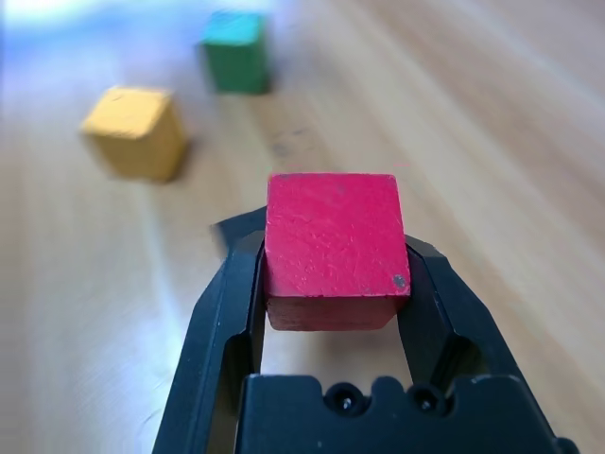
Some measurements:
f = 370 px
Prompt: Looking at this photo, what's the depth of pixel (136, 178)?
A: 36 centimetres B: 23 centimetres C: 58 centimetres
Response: B: 23 centimetres

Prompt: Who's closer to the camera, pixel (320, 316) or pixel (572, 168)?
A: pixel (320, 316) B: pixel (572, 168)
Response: A: pixel (320, 316)

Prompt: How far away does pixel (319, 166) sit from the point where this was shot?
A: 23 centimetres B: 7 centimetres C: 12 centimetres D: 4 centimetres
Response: A: 23 centimetres

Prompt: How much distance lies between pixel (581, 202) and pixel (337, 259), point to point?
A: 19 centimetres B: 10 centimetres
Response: A: 19 centimetres

